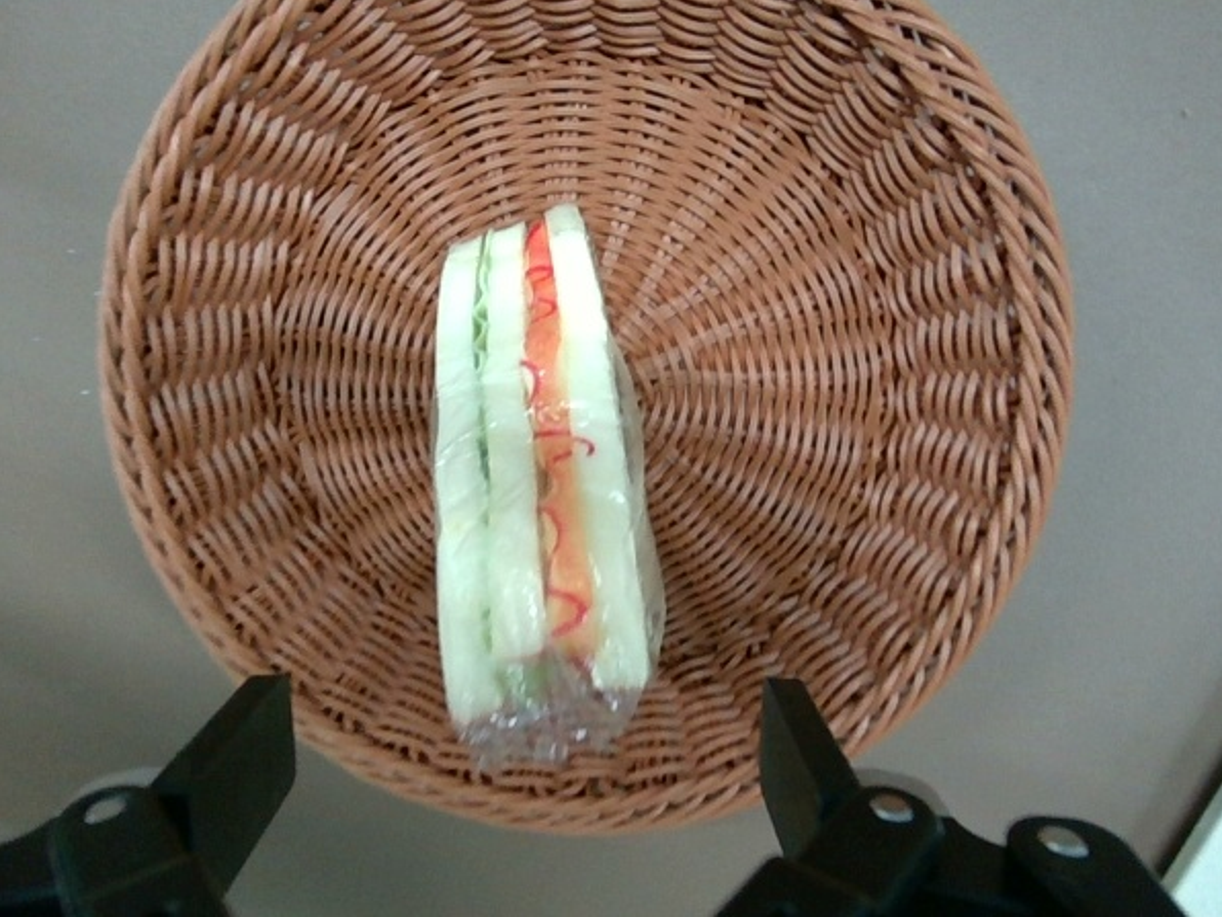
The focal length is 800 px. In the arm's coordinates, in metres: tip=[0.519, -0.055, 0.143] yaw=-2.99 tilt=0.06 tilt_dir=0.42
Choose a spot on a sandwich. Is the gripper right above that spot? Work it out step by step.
Sandwich: pixel (542, 497)
Going straight down, the gripper lands at: (541, 656)
Error right in the picture ≈ -0.002 m
Error up in the picture ≈ 0.031 m
Picture right, in the arm's axes = (cos(yaw), sin(yaw)) = (cos(-2.99), sin(-2.99)) = (-0.989, -0.151)
Picture up, in the arm's axes = (-sin(yaw), cos(yaw)) = (0.151, -0.989)
Move = error right × picture right + error up × picture up = -0.002 × (-0.989, -0.151) + 0.031 × (0.151, -0.989) = (0.007, -0.030) m
Goal = tip + move = (0.519, -0.055) + (0.007, -0.030) = (0.526, -0.085) m
Length of the move = √(0.007² + (-0.030)²) = 0.031 m
Lined up (within 0.02 m)? 0.031 ≥ 0.02, so no
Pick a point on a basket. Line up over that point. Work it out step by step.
Basket: pixel (874, 343)
Going straight down, the gripper lands at: (541, 656)
Error right in the picture ≈ 0.101 m
Error up in the picture ≈ 0.061 m
Picture right, in the arm's axes = (cos(yaw), sin(yaw)) = (cos(-2.99), sin(-2.99)) = (-0.989, -0.151)
Picture up, in the arm's axes = (-sin(yaw), cos(yaw)) = (0.151, -0.989)
Move = error right × picture right + error up × picture up = 0.101 × (-0.989, -0.151) + 0.061 × (0.151, -0.989) = (-0.091, -0.076) m
Goal = tip + move = (0.519, -0.055) + (-0.091, -0.076) = (0.428, -0.131) m
Length of the move = √((-0.091)² + (-0.076)²) = 0.119 m
Lined up before the move (within 0.02 m)? 0.119 ≥ 0.02, so no
